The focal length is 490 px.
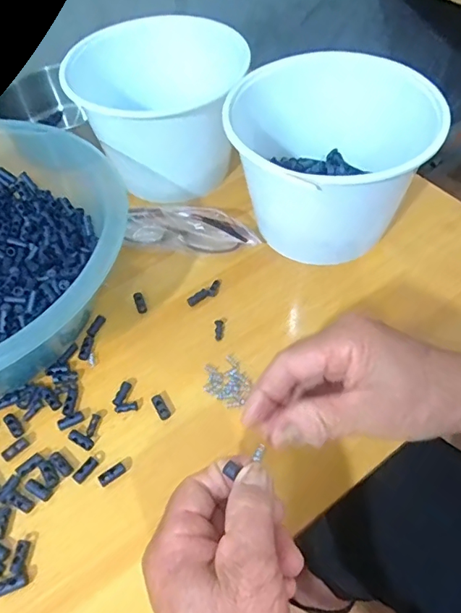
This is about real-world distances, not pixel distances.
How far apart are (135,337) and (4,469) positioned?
0.131m

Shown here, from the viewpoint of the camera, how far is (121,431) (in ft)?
1.139

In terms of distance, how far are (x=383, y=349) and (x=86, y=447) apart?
215 millimetres

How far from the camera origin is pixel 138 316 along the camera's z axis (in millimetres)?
402

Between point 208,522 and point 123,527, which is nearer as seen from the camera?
point 208,522

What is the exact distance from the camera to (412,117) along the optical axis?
0.411 metres

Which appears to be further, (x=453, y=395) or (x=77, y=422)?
(x=77, y=422)

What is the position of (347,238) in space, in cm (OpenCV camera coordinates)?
(9.5, -5.5, 39.5)

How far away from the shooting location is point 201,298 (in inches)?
16.07

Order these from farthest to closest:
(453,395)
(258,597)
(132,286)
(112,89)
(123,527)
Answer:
(112,89)
(132,286)
(123,527)
(453,395)
(258,597)

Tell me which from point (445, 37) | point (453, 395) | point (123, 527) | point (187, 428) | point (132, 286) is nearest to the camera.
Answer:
point (453, 395)

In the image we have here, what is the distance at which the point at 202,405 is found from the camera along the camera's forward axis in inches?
14.04

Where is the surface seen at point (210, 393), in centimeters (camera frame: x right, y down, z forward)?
(-1.5, 6.5, 36.0)

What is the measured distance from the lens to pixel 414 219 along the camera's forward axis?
0.457 meters

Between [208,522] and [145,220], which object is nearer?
[208,522]

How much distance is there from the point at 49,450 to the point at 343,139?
1.206 feet

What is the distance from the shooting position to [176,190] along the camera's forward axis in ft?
1.516

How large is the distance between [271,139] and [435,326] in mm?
217

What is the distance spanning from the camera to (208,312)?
1.315 ft

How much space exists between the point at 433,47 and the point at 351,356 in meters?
1.042

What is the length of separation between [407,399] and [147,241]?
276mm

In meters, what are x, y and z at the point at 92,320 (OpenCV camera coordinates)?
(-0.114, 0.012, 0.398)

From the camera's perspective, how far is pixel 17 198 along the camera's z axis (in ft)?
1.441
